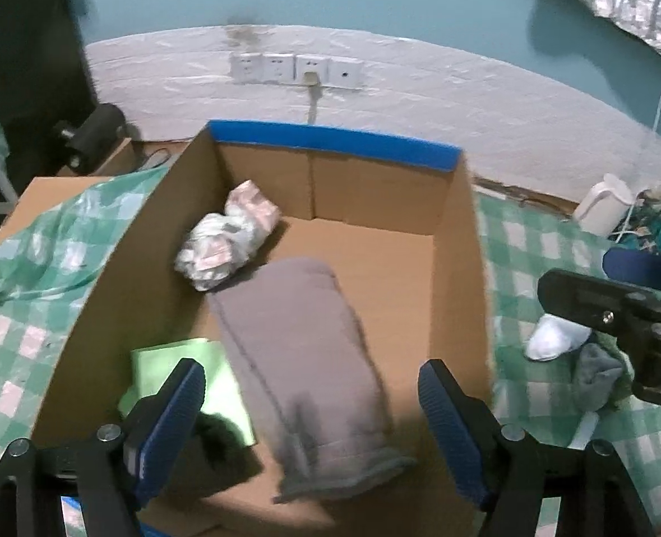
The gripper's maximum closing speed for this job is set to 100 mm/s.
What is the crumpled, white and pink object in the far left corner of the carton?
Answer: It appears to be a crumpled piece of cloth or paper.
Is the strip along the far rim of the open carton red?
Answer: No, it is blue.
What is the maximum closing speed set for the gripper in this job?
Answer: The maximum closing speed is set to 100 mm/s.
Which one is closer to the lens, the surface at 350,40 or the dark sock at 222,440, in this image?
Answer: dark sock at 222,440
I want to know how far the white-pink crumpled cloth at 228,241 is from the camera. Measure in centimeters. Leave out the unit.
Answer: 26.8
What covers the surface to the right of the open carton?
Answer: The surface is covered with a green and white checked cloth.
